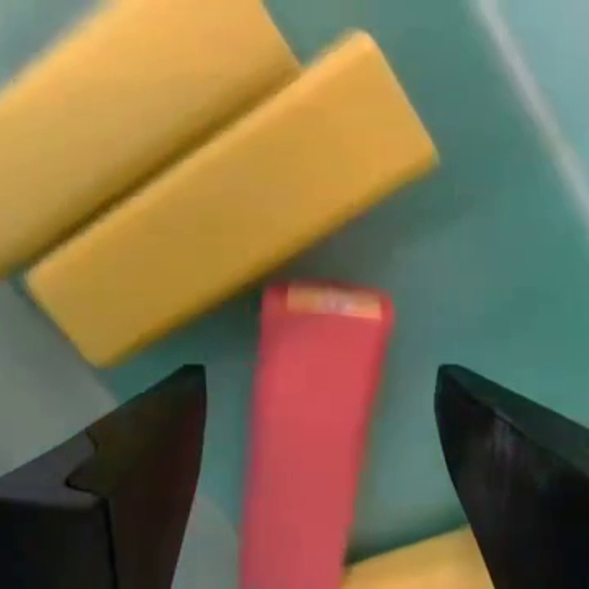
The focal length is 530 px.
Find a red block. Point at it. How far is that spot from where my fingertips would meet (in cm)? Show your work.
Where the fingertips would meet: pixel (328, 391), depth: about 11.0 cm
Red block: pixel (316, 442), depth: about 10.9 cm
Forward = object depth - fingertip depth = 10.9 - 11.0 = -0.1 cm
Right of the fingertips: about -0.2 cm
Down from the fingertips: about 1.1 cm
Straight-line distance = sqrt(forward^2 + right^2 + down^2) = sqrt((-0.1)^2 + (-0.2)^2 + 1.1^2) = 1.1 cm
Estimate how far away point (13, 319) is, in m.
0.124
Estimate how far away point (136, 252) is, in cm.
9.3
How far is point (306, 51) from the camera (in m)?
0.101
